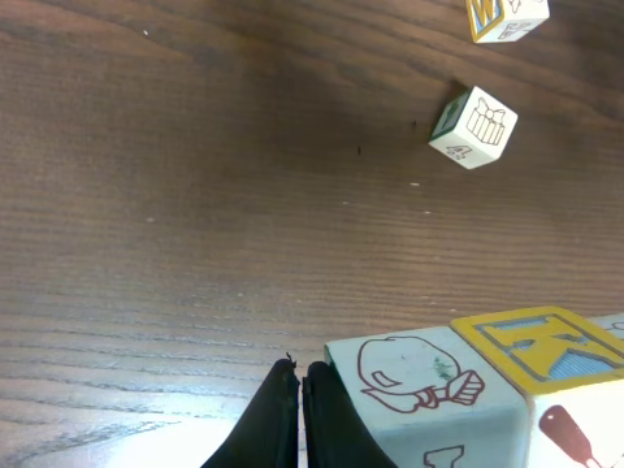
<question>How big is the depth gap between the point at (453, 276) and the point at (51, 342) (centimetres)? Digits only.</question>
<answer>5.3</answer>
